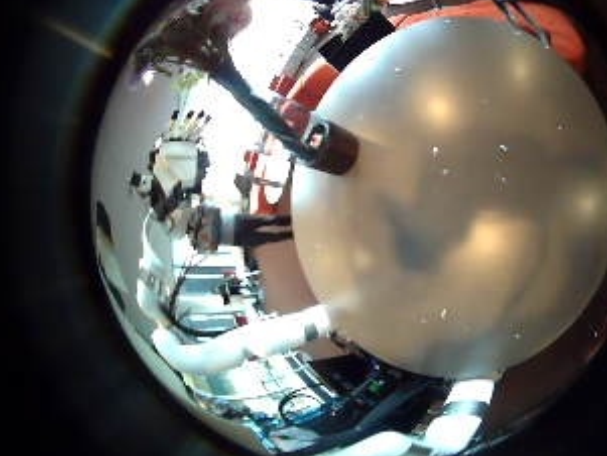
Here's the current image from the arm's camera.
### Is distance camera to pixel (257, 192) smaller than 600 centimetres? (yes/no)
yes

### Is distance camera to pixel (265, 210) smaller than 100 centimetres? (yes/no)
no

### Is distance camera to pixel (353, 279) smaller than 20 centimetres? (yes/no)
no

### Is distance camera to pixel (255, 273) smaller than 1000 centimetres? (yes/no)
yes

